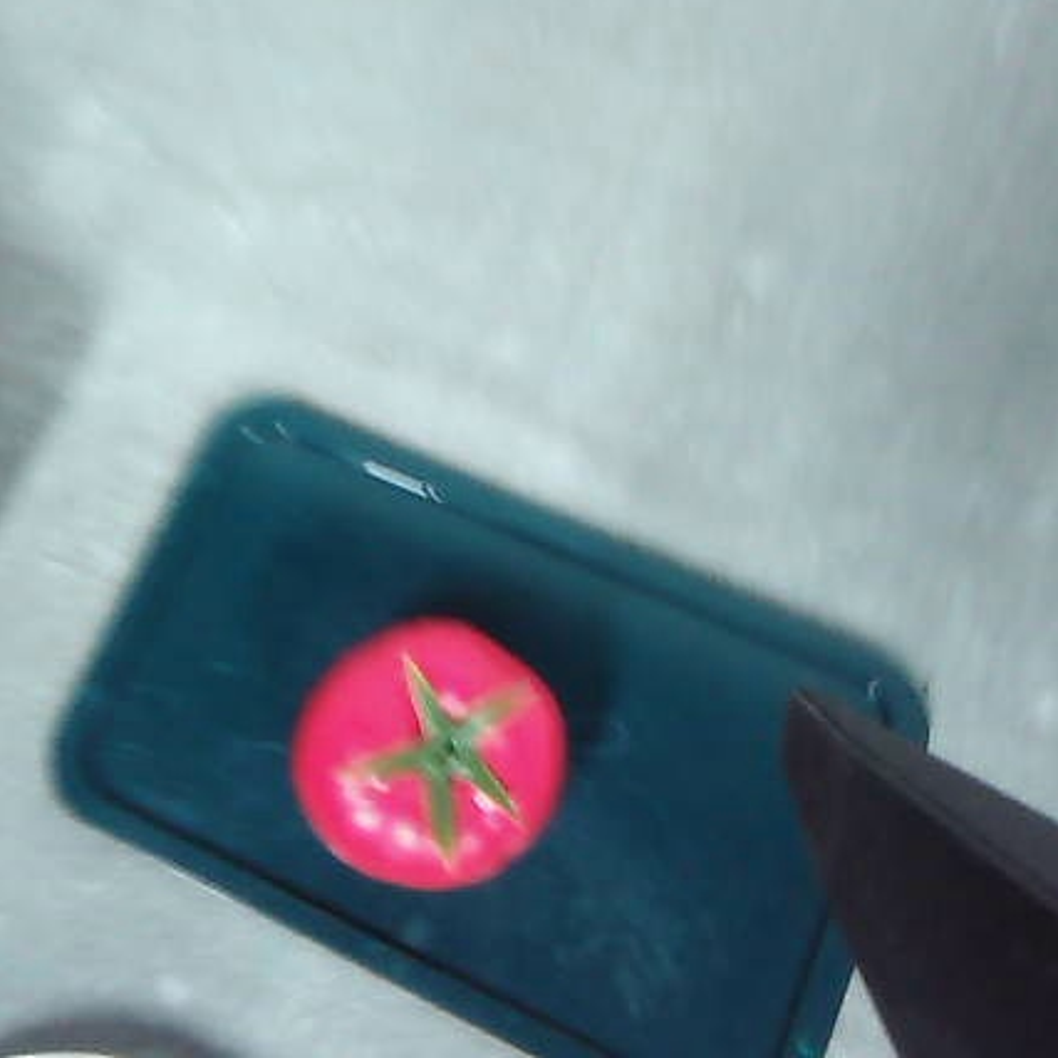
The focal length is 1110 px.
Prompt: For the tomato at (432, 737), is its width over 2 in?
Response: yep

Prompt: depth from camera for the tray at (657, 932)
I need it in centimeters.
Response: about 35.9 cm

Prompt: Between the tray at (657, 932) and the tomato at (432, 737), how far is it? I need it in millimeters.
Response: about 113 mm

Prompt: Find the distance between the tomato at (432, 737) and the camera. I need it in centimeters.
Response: about 31.5 cm

